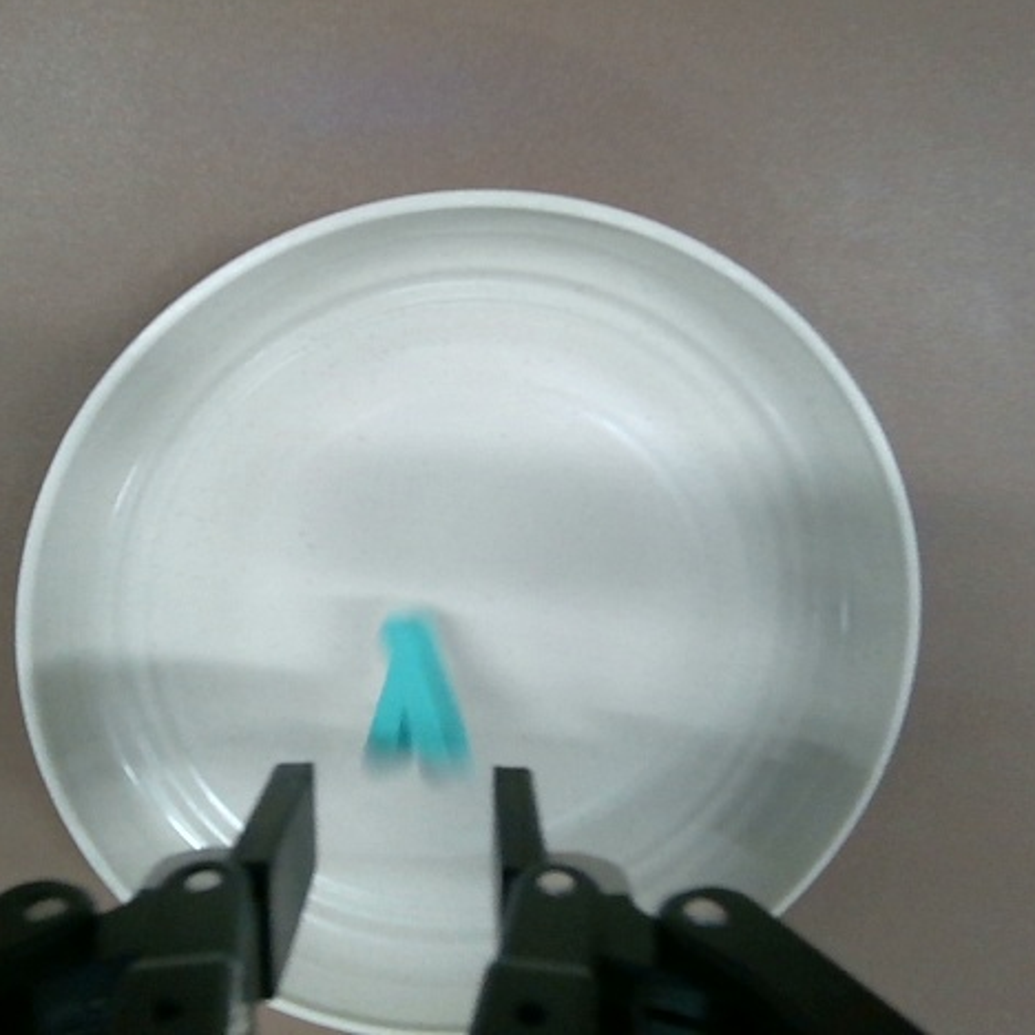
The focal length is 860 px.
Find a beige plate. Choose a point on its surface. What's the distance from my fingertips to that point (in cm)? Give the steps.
Where the fingertips would meet: at (407, 819), depth ≈ 16.4 cm
Beige plate: at (193, 529), depth ≈ 19.2 cm
Forward = object depth - fingertip depth = 19.2 - 16.4 = 2.8 cm
Right of the fingertips ≈ -5.0 cm
Down from the fingertips ≈ -5.5 cm
Straight-line distance = √(forward² + right² + down²) = √(2.8² + (-5.0)² + (-5.5)²) = 7.9 cm
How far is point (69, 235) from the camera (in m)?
0.184
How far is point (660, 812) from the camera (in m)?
0.220
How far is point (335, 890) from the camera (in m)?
0.215
